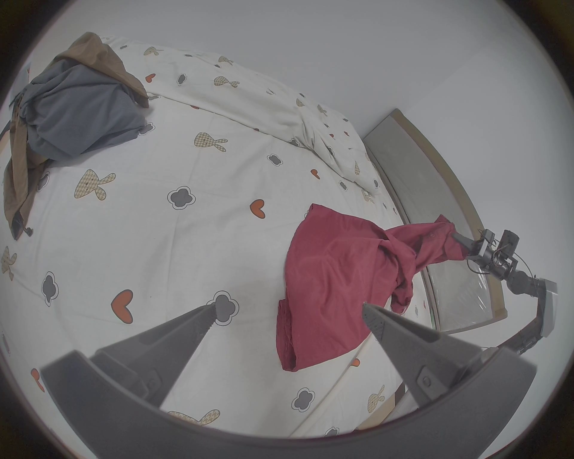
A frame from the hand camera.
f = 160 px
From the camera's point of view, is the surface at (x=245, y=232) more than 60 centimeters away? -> No.
